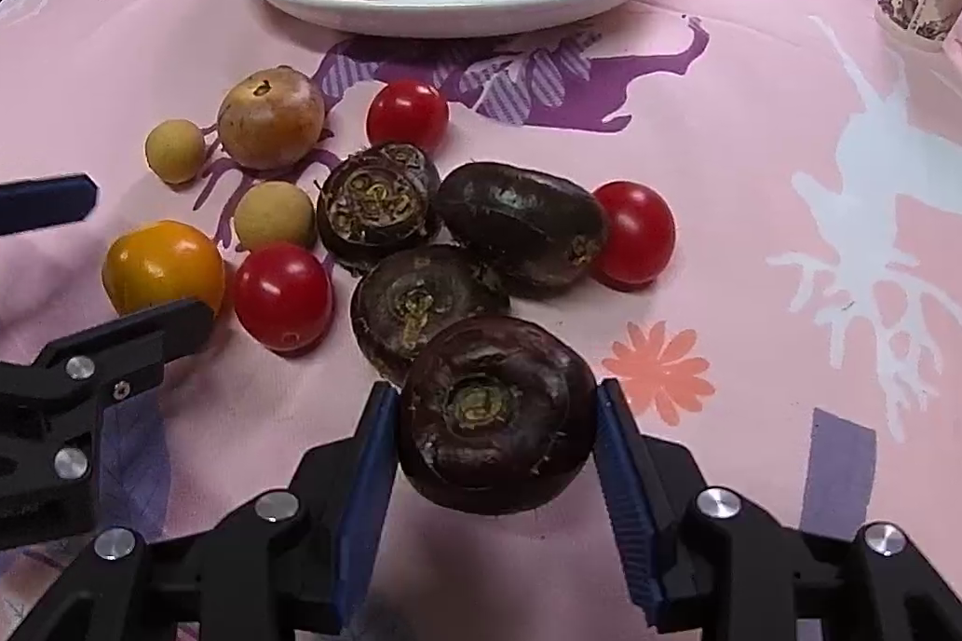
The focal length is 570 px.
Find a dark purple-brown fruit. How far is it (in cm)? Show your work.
Pixel: (499, 402)
Edge pixels: (490, 515), (505, 316)
Size in the image = sqrt((505 - 490)^2 + (515 - 316)^2) = 200 px
True size: about 4.2 cm
Depth = focal length * true size / size in the image = 570 * 4.2 / 200 = 12.0 cm
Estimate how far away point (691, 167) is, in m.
0.21
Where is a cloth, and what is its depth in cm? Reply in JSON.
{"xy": [914, 309], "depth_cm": 16.5}
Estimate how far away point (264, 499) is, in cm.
7.6
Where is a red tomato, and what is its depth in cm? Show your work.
Pixel: (639, 242)
Edge pixels: (634, 286), (635, 183)
Size in the image = sqrt((635 - 634)^2 + (286 - 183)^2) = 103 px
True size: about 3.2 cm
Depth = focal length * true size / size in the image = 570 * 3.2 / 103 = 17.7 cm
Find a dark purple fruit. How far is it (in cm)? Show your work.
Pixel: (416, 293)
Edge pixels: (359, 343), (480, 262)
Size in the image = sqrt((480 - 359)^2 + (343 - 262)^2) = 146 px
True size: about 3.9 cm
Depth = focal length * true size / size in the image = 570 * 3.9 / 146 = 15.2 cm
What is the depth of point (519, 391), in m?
0.11
